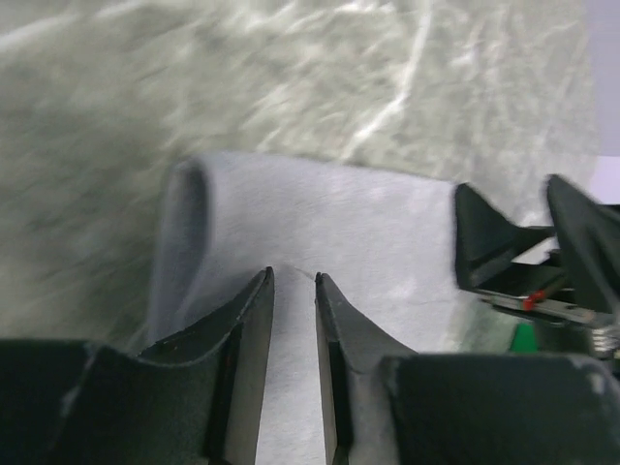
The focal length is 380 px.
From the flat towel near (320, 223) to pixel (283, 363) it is 7 cm.
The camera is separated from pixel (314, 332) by 19 cm.
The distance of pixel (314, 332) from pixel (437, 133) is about 15 cm.
